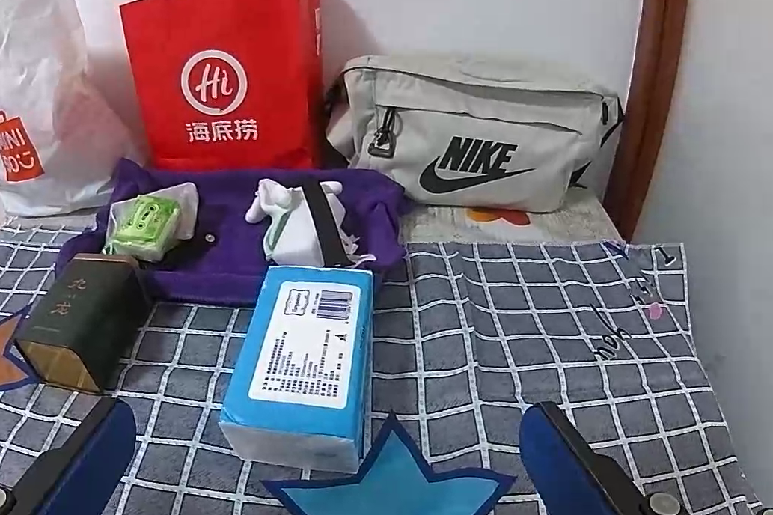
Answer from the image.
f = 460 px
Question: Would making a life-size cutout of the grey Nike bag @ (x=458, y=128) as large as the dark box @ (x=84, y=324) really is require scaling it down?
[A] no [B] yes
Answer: [B]

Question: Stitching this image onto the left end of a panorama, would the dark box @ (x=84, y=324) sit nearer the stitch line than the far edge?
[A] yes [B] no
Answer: [B]

